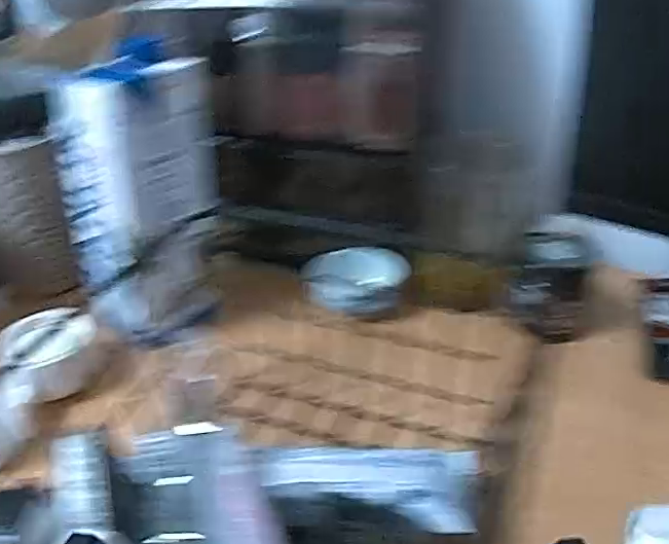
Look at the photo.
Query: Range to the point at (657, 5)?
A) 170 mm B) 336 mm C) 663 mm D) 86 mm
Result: B
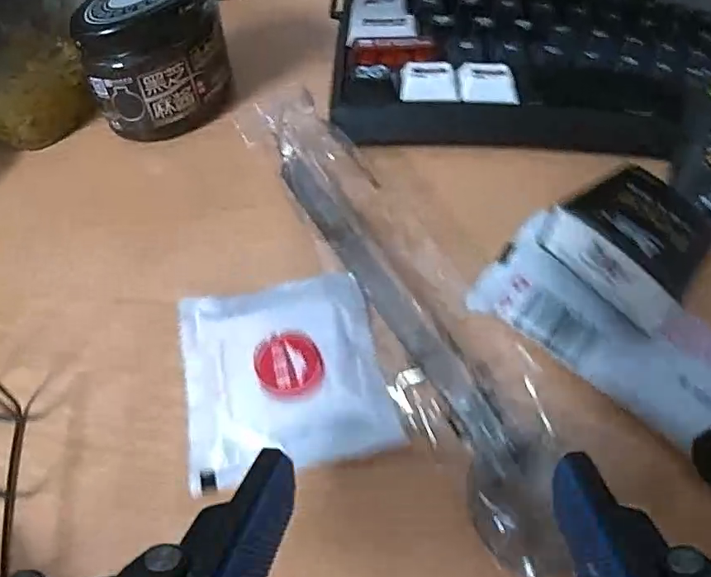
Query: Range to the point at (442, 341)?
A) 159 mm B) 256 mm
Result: A
